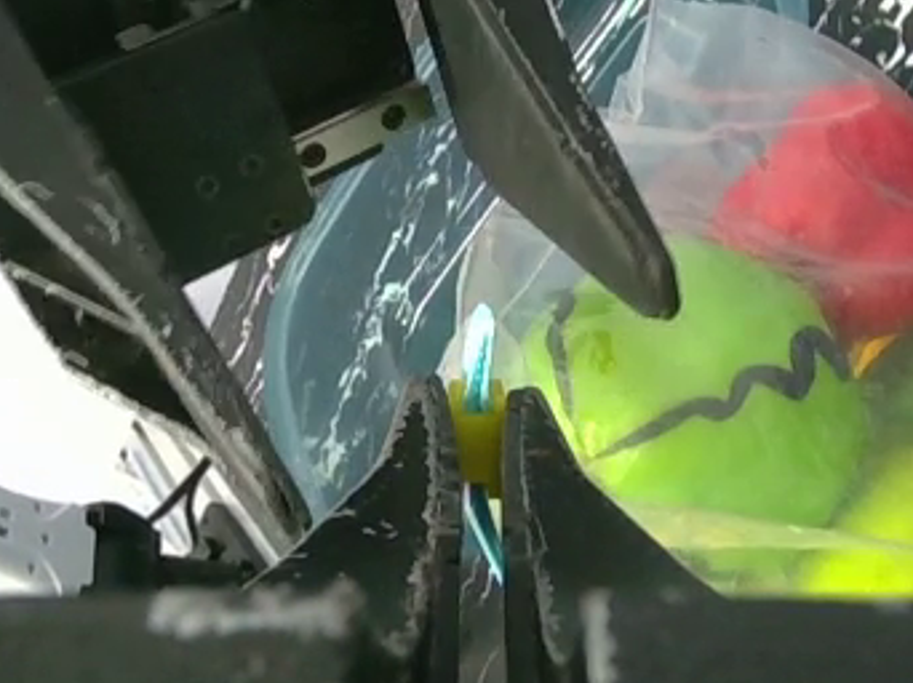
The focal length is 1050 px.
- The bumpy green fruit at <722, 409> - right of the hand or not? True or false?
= true
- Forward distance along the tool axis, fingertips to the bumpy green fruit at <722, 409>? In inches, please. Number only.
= 1.1
